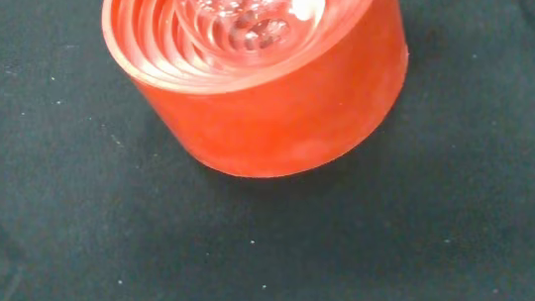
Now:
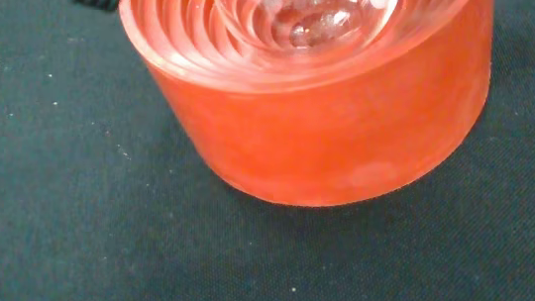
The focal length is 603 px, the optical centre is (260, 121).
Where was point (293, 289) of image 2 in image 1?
[252, 242]
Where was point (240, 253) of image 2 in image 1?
[211, 217]
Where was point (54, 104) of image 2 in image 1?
[58, 103]
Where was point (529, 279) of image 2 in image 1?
[426, 224]
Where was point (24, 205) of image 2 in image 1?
[39, 188]
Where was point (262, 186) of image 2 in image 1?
[225, 164]
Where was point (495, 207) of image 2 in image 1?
[405, 170]
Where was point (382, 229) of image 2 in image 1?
[320, 192]
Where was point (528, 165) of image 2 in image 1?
[432, 136]
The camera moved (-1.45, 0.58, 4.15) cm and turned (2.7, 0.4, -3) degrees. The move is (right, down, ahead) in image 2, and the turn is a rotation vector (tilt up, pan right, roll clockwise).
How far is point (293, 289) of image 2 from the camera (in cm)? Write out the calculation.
In image 1: (252, 242)
Lens distortion: small
Without the rotation = (252, 242) rotated by (-2.7, -0.4, 3) degrees = (241, 271)
Disparity in x = 241 - 293 = -52 px
Pixels from centre = 241 - 260 = -19 px
Depth = (focal length * move right - pixels from centre * move ahead) / disparity = (603 * (-1.45) - (-19) * 4.15) / (-52) = (-874.35 - (-78.85)) / (-52) = -795.5 / (-52) = 15.3 cm
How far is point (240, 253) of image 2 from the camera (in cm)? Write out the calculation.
In image 1: (211, 217)
Lens distortion: small
Without the rotation = (211, 217) rotated by (-2.7, -0.4, 3) degrees = (201, 244)
Disparity in x = 201 - 240 = -39 px
Pixels from centre = 201 - 260 = -59 px
Depth = (focal length * move right - pixels from centre * move ahead) / disparity = (603 * (-1.45) - (-59) * 4.15) / (-39) = (-874.35 - (-244.85)) / (-39) = -629.5 / (-39) = 16.1 cm
